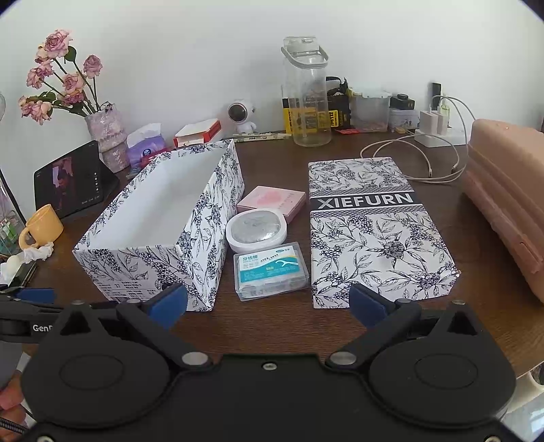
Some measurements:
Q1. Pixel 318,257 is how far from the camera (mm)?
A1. The depth is 257 millimeters.

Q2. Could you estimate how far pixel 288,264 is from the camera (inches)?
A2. Looks like 11 inches.

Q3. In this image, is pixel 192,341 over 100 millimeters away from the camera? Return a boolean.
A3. true

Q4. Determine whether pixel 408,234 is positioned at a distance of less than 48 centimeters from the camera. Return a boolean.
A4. true

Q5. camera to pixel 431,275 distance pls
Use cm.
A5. Maybe 21 centimeters.

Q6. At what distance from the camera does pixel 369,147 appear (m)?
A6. 0.56 meters from the camera.

